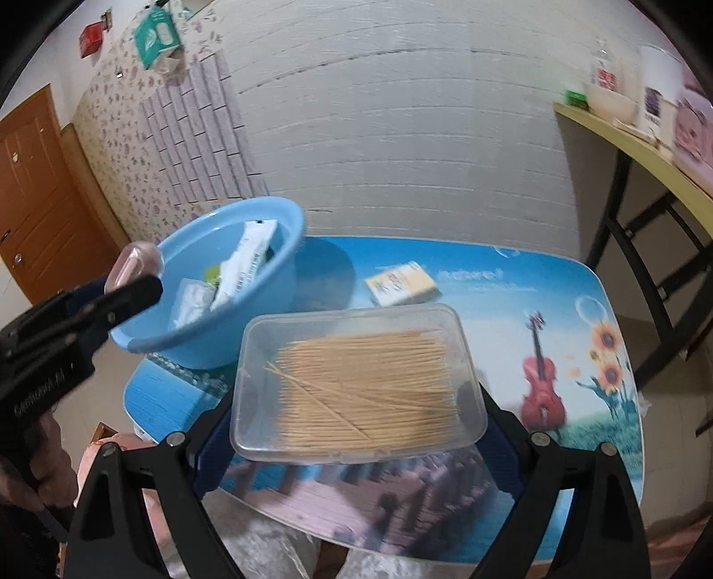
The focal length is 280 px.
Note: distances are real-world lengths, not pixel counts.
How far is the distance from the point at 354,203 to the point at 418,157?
26.2 cm

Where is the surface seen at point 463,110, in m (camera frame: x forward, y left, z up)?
(0.497, -0.256, 0.474)

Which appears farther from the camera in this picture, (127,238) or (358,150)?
(127,238)

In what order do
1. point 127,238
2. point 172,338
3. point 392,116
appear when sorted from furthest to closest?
point 127,238, point 392,116, point 172,338

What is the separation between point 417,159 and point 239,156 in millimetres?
618

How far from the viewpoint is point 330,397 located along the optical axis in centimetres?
9.6

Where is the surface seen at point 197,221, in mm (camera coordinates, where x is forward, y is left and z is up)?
(339, 236, 125)

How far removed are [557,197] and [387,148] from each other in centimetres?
49.1

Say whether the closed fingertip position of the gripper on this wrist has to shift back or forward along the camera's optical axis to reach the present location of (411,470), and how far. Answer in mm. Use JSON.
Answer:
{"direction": "forward", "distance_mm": 41}

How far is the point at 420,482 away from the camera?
6.40 inches

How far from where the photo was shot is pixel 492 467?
7.4 cm

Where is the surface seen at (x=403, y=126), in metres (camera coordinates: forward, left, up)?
(0.586, -0.118, 0.463)

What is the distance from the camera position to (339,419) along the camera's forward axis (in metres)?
0.090

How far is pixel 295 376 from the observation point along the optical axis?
0.332 ft

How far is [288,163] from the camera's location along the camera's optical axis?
2.549ft

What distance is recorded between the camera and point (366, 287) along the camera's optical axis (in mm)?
314

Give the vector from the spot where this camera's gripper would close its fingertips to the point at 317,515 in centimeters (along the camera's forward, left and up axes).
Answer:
(2.4, 3.1, -11.6)

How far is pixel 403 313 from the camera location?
0.113 m

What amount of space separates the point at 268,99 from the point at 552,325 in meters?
0.880

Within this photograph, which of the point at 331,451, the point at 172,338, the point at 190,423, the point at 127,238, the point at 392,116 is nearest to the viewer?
the point at 331,451

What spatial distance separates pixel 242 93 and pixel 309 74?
0.244 m

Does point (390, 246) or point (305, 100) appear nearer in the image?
point (390, 246)

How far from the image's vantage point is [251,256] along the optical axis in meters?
0.295

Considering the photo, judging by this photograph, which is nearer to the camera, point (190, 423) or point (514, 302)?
point (190, 423)

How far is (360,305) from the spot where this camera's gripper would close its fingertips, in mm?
171

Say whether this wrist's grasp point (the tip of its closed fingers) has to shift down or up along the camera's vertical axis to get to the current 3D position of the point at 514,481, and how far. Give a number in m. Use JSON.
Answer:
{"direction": "down", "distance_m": 0.017}

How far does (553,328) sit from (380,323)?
9.02 inches
